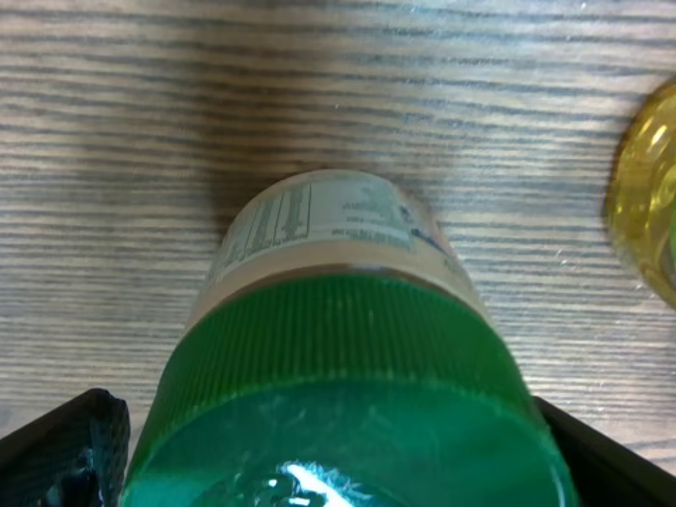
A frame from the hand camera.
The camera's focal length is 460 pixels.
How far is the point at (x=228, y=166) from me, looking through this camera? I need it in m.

0.126m

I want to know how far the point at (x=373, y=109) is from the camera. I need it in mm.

120mm

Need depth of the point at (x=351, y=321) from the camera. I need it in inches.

2.6in

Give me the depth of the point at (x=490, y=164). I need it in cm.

12.8cm

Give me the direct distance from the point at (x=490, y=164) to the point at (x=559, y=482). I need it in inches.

3.4in

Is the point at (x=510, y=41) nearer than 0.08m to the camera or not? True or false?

false

